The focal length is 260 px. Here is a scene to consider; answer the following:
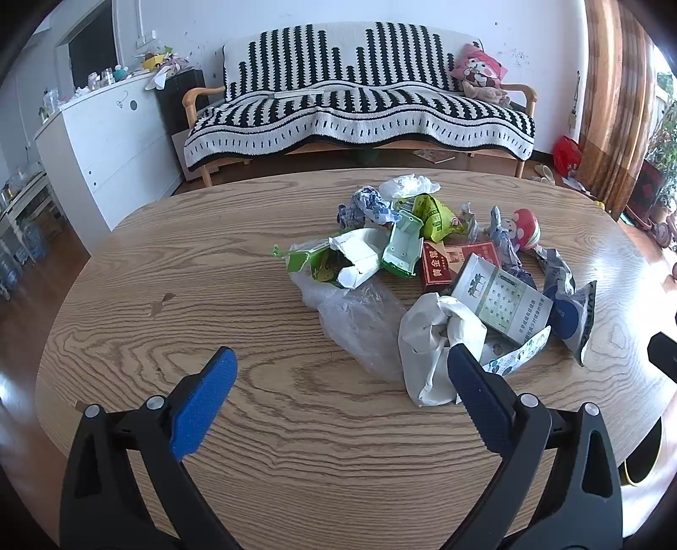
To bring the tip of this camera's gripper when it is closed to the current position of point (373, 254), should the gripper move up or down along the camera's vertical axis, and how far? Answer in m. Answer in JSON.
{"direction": "up", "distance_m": 0.054}

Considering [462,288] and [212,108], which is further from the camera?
[212,108]

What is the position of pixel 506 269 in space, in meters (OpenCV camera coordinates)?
(0.176, -0.006, 0.233)

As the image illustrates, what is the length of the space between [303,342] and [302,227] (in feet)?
0.56

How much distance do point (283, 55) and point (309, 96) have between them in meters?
0.54

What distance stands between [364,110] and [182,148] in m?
1.28

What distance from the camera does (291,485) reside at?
0.14 m

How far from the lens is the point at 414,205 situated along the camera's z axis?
285 mm

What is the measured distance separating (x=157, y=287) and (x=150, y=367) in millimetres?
122

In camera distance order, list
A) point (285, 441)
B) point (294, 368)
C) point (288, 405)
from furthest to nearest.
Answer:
point (294, 368) > point (288, 405) > point (285, 441)

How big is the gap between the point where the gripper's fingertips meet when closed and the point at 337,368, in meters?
0.09

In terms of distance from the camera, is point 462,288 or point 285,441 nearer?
point 285,441

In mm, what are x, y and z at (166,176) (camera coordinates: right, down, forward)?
(-1156, -657, 1361)

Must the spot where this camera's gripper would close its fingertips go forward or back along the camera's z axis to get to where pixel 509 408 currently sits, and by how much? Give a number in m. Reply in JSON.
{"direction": "back", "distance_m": 0.071}

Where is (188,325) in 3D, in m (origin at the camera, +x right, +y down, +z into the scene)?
(-0.164, 0.055, 0.245)

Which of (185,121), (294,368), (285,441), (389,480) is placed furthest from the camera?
(185,121)

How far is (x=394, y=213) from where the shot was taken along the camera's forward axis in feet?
0.87

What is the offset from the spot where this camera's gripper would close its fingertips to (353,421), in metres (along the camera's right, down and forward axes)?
(0.011, 0.078, 0.046)

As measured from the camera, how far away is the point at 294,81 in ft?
3.79

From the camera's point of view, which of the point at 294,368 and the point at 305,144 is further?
the point at 305,144

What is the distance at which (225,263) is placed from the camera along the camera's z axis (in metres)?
0.31

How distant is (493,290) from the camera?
0.21 metres

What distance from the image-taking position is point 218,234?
13.80 inches

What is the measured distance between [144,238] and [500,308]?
1.752 feet

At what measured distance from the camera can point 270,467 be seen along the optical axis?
0.15m

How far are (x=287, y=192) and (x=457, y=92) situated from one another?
142.9 centimetres

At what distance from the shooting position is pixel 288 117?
88.9 cm
